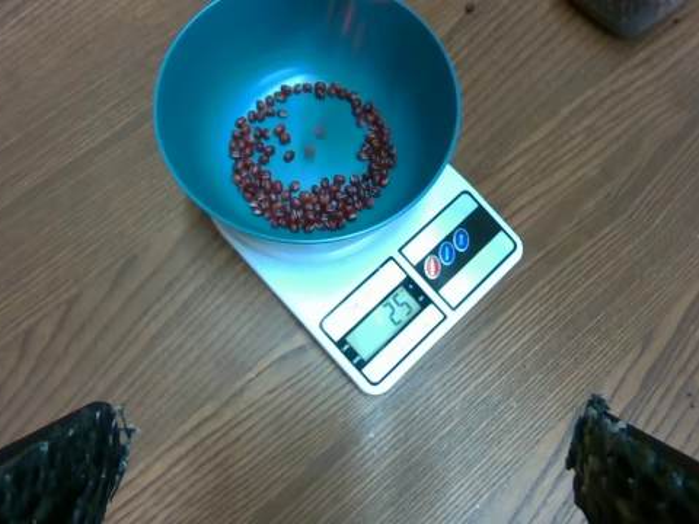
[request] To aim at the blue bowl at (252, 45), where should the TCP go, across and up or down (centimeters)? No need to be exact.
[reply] 6 cm to the left / 6 cm up
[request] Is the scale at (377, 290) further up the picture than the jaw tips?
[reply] yep
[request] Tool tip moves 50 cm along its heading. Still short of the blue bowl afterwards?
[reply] nope
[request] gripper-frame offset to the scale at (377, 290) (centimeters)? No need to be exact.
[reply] 2 cm to the right / 8 cm down / 20 cm forward
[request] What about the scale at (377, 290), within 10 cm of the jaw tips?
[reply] nope
